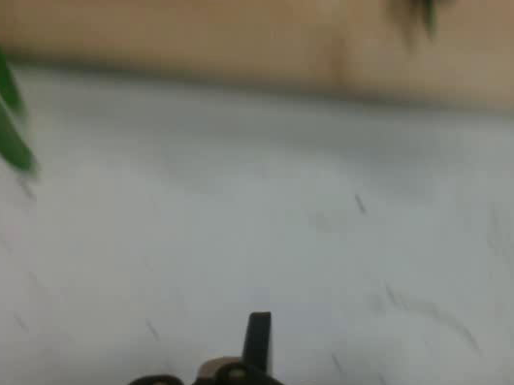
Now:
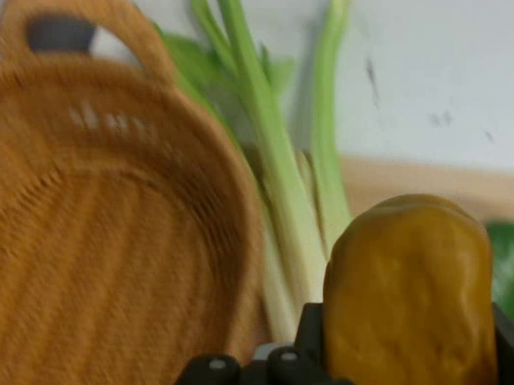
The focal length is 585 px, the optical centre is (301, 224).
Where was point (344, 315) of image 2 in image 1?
out of view
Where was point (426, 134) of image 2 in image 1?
out of view
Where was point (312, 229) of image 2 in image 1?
out of view
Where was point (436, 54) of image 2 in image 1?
out of view
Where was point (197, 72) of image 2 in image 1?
out of view
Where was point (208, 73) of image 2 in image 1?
out of view
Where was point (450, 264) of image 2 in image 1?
out of view
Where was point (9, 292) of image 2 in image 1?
out of view
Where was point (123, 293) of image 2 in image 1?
out of view
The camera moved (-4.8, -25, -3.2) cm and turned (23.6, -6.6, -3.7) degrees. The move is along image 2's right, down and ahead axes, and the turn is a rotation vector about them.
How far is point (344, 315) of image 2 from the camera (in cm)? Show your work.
In image 1: out of view, so can't triangulate
Depth by eye: about 15.0 cm
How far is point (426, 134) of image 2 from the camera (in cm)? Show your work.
In image 1: out of view, so can't triangulate
Depth by eye: about 38.4 cm
